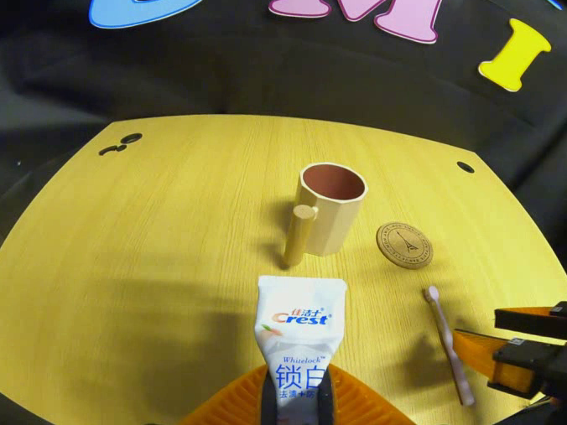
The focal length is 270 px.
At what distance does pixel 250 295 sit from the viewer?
0.954 feet

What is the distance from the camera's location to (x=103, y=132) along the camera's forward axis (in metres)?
0.588

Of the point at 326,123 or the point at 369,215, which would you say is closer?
the point at 369,215

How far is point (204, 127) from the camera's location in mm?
593

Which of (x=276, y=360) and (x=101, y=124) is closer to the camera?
(x=276, y=360)

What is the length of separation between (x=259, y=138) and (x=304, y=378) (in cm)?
53.9

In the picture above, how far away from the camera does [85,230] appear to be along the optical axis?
0.339 m

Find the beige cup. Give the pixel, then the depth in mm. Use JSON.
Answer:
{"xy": [332, 208], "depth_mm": 285}

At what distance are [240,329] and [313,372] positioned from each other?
0.562 ft

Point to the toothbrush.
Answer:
(449,344)

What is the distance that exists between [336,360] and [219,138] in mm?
516

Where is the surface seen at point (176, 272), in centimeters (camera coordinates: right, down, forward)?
(-13.3, 7.8, 30.4)

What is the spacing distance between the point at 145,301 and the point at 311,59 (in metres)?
0.587

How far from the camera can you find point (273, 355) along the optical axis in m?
0.112

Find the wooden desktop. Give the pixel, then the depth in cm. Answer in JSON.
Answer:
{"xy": [134, 262], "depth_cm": 30.7}

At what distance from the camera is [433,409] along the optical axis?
0.186m

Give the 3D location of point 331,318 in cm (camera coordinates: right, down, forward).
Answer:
(2.4, 6.0, 12.4)

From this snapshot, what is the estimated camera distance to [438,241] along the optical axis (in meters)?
0.388

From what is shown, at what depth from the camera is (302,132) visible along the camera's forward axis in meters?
0.608

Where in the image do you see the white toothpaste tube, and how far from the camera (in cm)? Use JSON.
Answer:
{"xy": [299, 338], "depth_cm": 11.8}

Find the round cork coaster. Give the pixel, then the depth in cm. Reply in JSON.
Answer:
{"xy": [404, 245], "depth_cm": 37.3}
